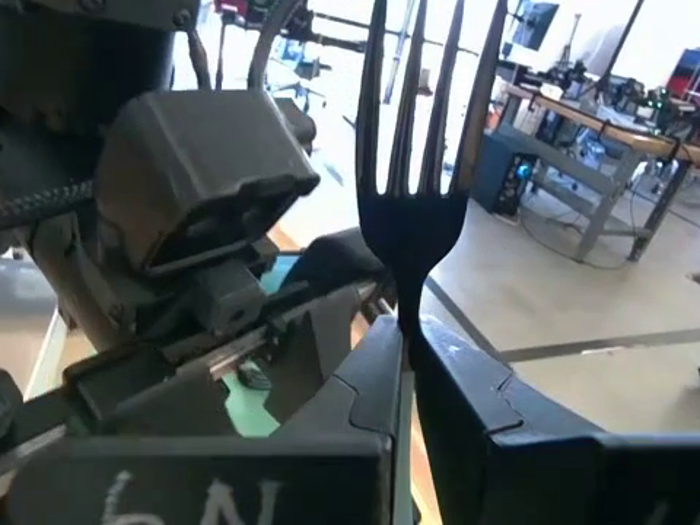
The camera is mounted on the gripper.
1. Is the point at [24, 301] farther from the camera than the blue-handled fork at [409, 139], or is it the other way around?
the point at [24, 301]
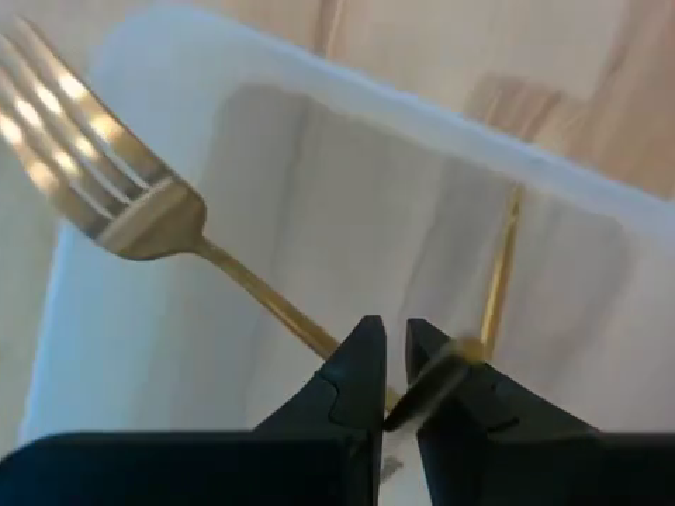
2. Is the point at [373, 401] farther from the camera than the point at [401, 200], or is it the other way around?
the point at [401, 200]
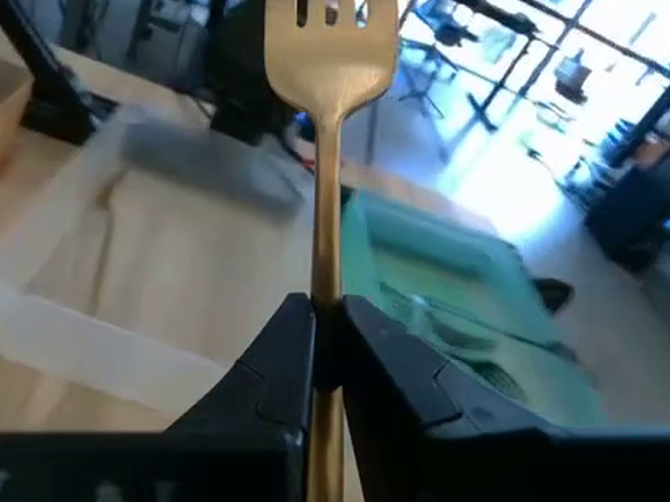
3. Is the all-gold fork at [328, 41] farther from the camera than the point at [665, 238], or is it the other way around?
the point at [665, 238]
